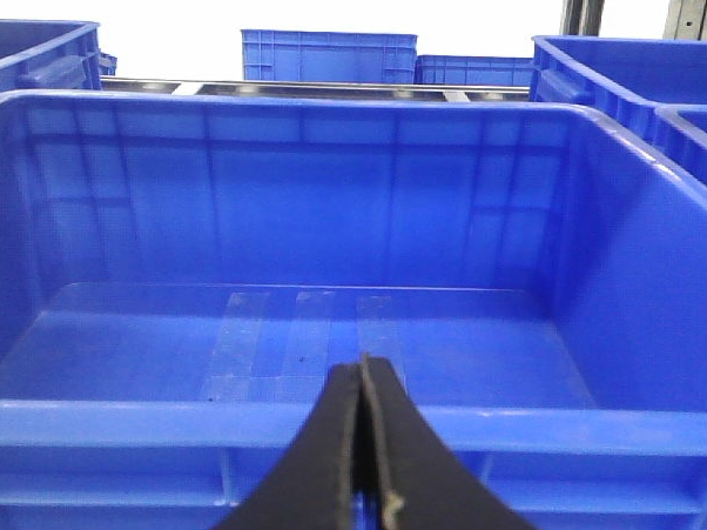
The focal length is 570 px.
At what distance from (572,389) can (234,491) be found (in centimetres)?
26.4

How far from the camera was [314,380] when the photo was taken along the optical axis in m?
0.38

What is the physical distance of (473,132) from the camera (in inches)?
15.69

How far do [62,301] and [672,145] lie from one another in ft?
1.47

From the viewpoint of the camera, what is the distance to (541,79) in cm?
59.1

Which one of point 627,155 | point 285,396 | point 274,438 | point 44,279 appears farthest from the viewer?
point 44,279

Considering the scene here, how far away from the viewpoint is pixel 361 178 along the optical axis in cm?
41.6

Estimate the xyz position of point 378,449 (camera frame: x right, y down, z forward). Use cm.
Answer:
(0.4, 2.6, 8.2)

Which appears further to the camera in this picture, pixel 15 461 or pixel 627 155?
pixel 627 155

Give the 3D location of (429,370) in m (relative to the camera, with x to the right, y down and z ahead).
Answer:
(0.050, 0.070, 0.384)

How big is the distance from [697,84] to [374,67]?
21.48 inches

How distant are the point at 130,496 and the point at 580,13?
1.21m

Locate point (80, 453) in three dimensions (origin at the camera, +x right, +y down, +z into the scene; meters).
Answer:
(-0.078, 0.054, 0.169)

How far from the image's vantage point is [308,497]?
0.234 ft

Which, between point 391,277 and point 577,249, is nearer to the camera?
point 577,249

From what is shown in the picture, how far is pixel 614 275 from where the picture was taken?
34.3 centimetres

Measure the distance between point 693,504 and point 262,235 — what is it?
327 millimetres

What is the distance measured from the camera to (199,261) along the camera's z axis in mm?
452

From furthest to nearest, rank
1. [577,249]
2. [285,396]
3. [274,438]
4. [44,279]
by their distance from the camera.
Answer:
[44,279] > [577,249] > [285,396] > [274,438]

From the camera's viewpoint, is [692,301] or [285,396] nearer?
[692,301]

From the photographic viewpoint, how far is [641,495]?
0.601 feet

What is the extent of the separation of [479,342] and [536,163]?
134 mm

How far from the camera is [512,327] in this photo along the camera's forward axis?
426 mm
